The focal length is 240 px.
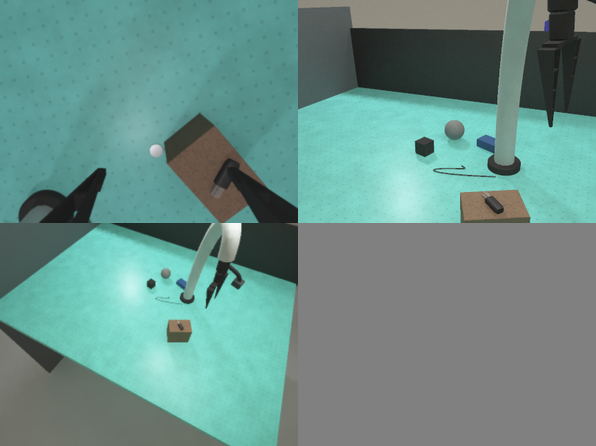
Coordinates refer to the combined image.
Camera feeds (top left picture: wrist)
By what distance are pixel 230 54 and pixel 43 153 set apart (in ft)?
1.135

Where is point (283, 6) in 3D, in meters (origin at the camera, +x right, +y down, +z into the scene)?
(0.201, -0.157, 0.356)

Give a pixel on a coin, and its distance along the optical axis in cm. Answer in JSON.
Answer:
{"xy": [155, 150], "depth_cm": 39.3}

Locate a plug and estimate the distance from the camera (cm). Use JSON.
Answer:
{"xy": [223, 178], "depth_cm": 28.4}

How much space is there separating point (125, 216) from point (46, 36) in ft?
1.079

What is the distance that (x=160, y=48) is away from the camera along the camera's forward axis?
36.9cm

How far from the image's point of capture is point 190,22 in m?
0.362

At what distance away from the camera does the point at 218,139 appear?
0.949 ft

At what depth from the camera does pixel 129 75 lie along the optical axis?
37.6 centimetres

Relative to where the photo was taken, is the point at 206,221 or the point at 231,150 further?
the point at 206,221

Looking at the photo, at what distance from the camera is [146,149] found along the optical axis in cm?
39.5

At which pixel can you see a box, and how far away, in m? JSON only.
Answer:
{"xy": [203, 163], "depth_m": 0.294}

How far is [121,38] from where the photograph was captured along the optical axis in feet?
1.206

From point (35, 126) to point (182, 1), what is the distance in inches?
12.21

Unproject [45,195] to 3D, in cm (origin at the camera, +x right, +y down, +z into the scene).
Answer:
(-17.2, 14.1, 39.2)

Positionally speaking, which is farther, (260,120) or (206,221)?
(206,221)

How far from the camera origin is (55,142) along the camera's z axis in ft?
1.299

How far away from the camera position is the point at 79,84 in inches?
14.97

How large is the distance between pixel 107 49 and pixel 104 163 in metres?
0.190
